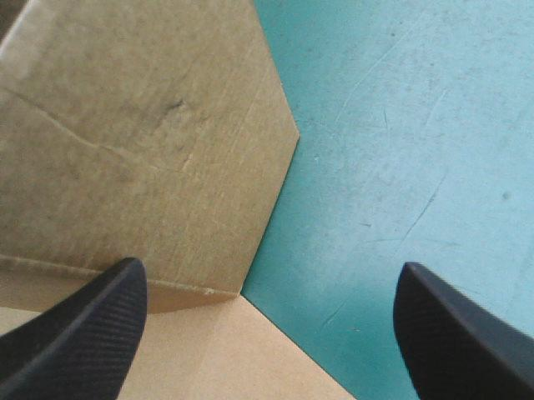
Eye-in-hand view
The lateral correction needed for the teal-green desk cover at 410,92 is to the right.
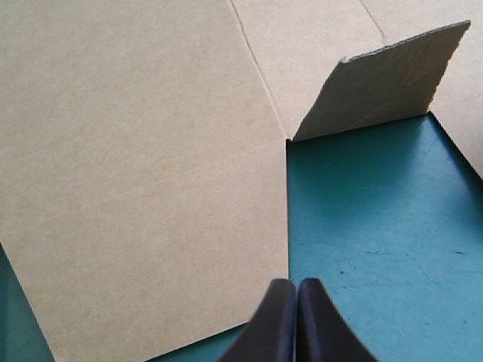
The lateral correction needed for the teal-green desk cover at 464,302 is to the right.
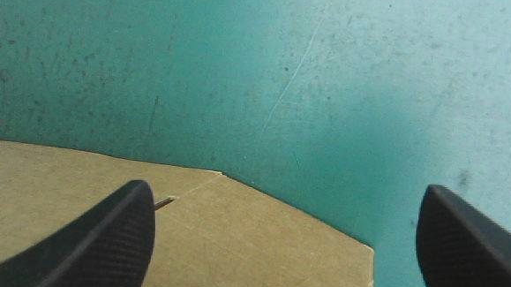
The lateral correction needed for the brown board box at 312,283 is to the right.
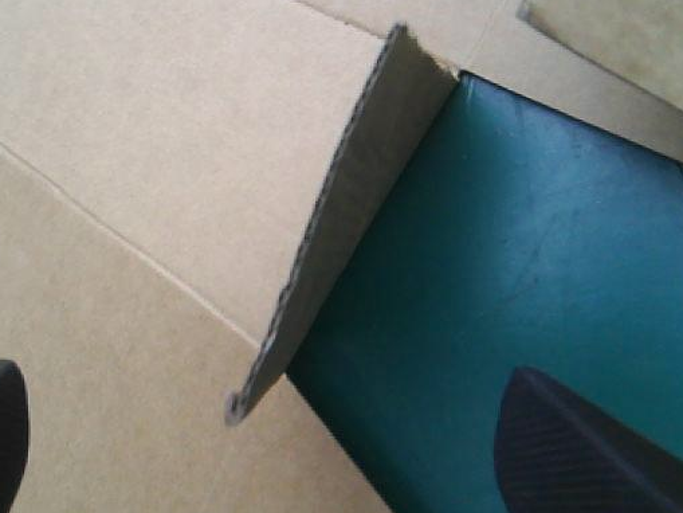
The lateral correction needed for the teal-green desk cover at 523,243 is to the right.
